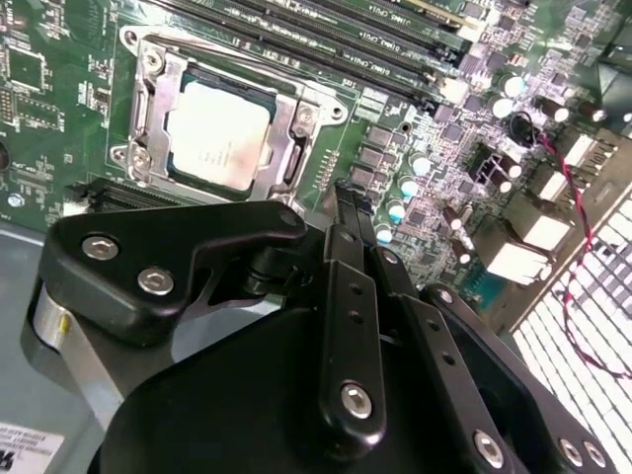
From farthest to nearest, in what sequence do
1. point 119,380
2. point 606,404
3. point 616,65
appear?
point 616,65
point 606,404
point 119,380

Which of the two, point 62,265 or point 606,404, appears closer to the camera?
point 62,265

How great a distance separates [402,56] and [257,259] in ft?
0.367

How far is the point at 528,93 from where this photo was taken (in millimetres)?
170

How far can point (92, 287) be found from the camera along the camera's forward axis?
0.066 m

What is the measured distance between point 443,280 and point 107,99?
196 millimetres

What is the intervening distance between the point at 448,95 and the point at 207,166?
0.364 feet

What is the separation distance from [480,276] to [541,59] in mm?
108

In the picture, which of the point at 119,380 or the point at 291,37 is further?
the point at 291,37

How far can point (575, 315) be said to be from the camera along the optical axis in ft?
0.524

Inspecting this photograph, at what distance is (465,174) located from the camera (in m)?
0.190

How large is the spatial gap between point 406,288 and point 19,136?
201 millimetres

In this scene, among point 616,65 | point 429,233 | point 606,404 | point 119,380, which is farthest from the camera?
point 429,233

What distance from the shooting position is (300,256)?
10.9 centimetres

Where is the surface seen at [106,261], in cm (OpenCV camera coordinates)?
(-3.7, 0.5, 7.0)

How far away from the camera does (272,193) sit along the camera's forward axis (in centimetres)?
19.4

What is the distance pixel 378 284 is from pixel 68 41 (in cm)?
16.9

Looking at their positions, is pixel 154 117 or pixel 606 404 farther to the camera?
pixel 154 117

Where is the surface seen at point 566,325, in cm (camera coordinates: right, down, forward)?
(10.5, 3.8, 16.2)

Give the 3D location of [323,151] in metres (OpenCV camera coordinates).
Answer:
(0.004, -0.040, 0.188)

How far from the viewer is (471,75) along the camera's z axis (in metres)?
0.151

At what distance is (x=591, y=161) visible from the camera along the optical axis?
0.168 metres

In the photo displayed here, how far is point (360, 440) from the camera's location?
0.057 metres
